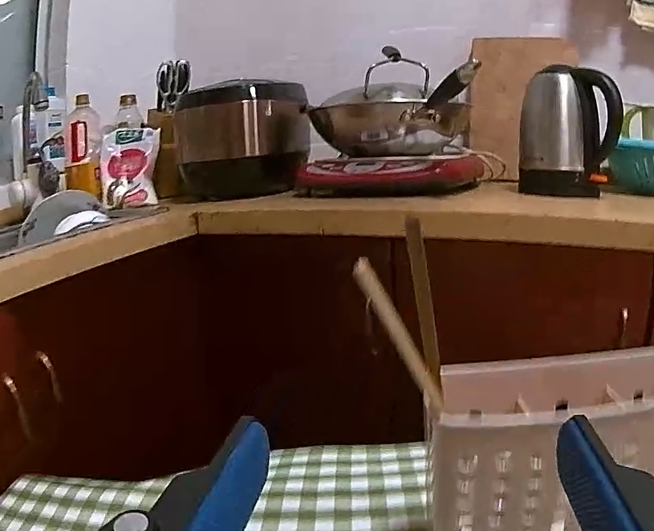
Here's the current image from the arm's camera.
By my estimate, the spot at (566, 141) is 0.727 m from the camera.
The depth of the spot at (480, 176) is 0.950 m.
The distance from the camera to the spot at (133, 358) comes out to 0.712 m.
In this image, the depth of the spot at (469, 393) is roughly 0.275 m.
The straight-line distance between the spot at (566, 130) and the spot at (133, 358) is 0.778 m.
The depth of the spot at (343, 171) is 0.821 m.
